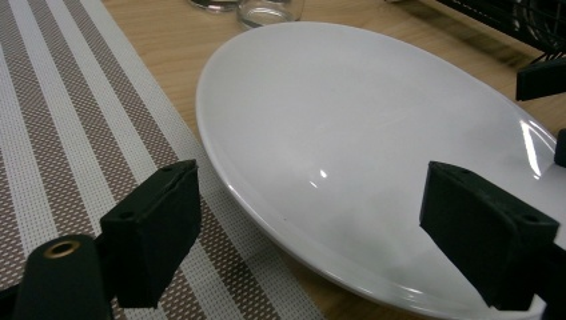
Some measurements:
1. Answer this for the image: pixel 160,292 closer to the camera than the top plate at 373,154? (Y/N)
Y.
2. Find the real distance, not the image one, between pixel 393,114 and the top plate at 373,154. In mm, please. Roughly is fine. Digits only.
41
3. Depth reading at pixel 23,258 in mm? Roughly is fine. Digits only.
107
4. What distance is there between pixel 463,55 and pixel 278,190 in mm? Roughly is fine. Digits only.
291
